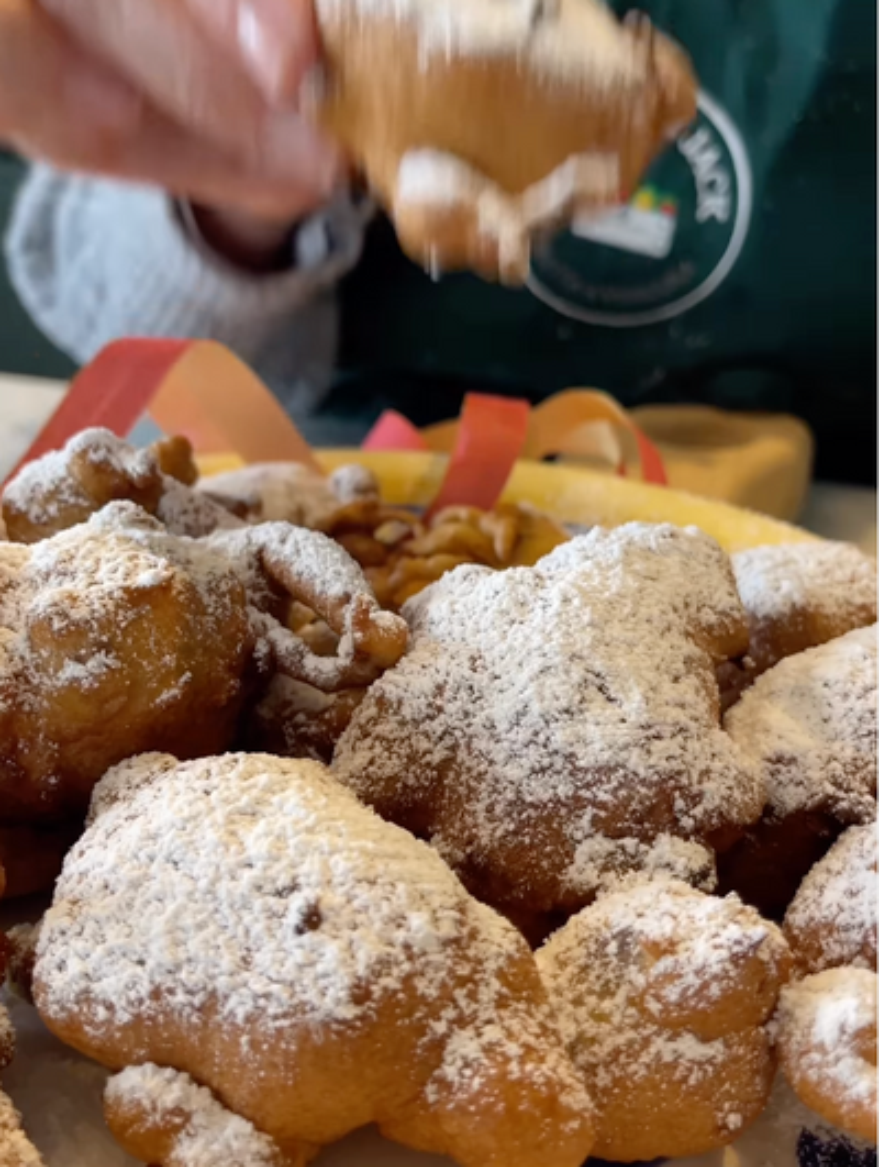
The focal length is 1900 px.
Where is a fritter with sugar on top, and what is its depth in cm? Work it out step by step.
Location: (563, 721)
Endpoints: (401, 823), (739, 607)
Size in pixels = √((739 − 401)² + (823 − 607)²) = 401 px
True size ≈ 8.0 cm
Distance from the camera = focal length × true size / size in pixels = 1900 × 8.0 / 401 = 37.9 cm
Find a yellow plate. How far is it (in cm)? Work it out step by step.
Location: (561, 495)
Endpoints: (201, 460), (811, 535)
Size in pixels = √((811 − 201)² + (535 − 460)²) = 615 px
True size ≈ 18.4 cm
Distance from the camera = focal length × true size / size in pixels = 1900 × 18.4 / 615 = 56.8 cm
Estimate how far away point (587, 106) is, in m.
0.408
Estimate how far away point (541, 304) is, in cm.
73.8
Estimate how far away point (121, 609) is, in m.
0.373
